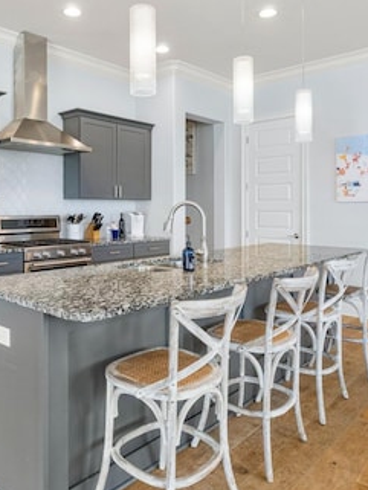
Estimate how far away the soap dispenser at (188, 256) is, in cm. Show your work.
Edges: (187, 236), (187, 272)
Actual size ≈ 20.3 cm
Apparent size = 272 − 236 = 36 px
Focal length ≈ 440 px
Distance from the camera = focal length × actual size ÷ apparent size = 440 × 20.3 ÷ 36 = 248.1 cm
